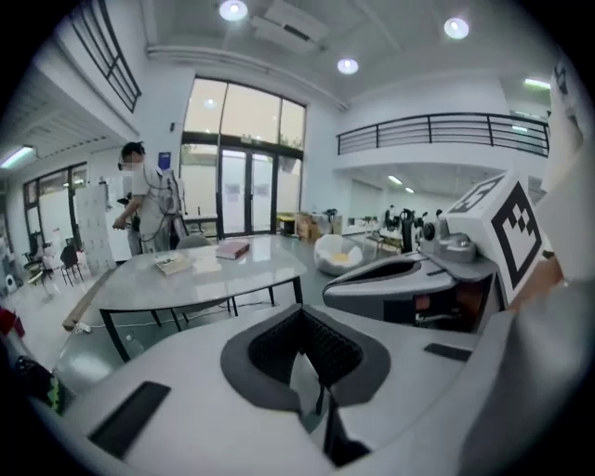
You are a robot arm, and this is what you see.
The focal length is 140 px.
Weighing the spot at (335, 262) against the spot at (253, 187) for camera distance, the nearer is the spot at (335, 262).
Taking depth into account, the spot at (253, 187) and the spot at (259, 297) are 3.11 m apart.
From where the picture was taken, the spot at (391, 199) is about 5.81 m away.
